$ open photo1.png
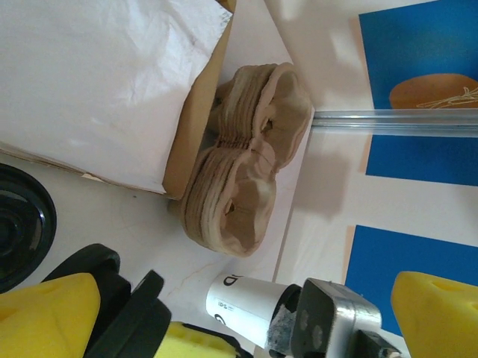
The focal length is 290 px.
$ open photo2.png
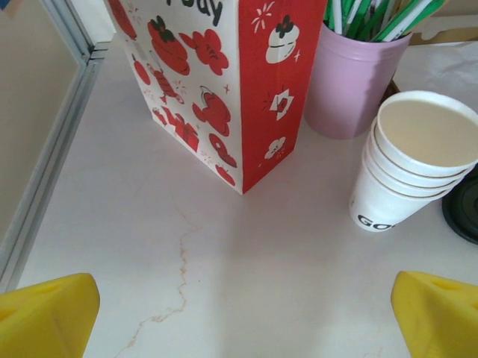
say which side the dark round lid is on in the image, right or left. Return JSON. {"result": "right"}
